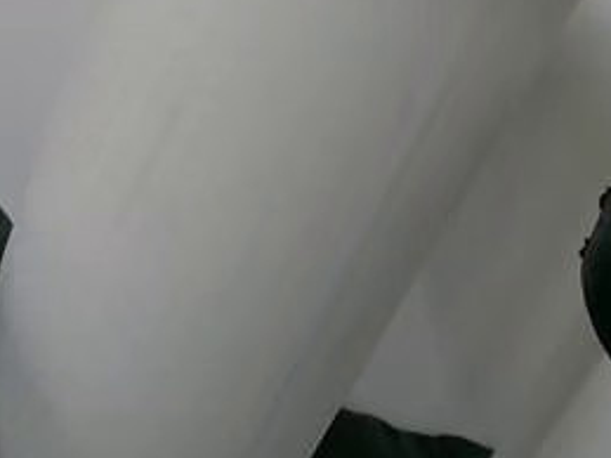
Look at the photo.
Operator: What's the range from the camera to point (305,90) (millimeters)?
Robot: 65 mm
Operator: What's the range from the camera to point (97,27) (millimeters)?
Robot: 74 mm
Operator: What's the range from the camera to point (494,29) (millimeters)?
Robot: 69 mm
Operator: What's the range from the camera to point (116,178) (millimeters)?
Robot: 72 mm
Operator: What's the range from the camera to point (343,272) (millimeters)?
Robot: 75 mm
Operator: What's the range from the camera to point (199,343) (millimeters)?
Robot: 75 mm
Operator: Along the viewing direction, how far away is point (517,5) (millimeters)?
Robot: 69 mm
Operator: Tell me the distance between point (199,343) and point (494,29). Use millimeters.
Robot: 32 mm
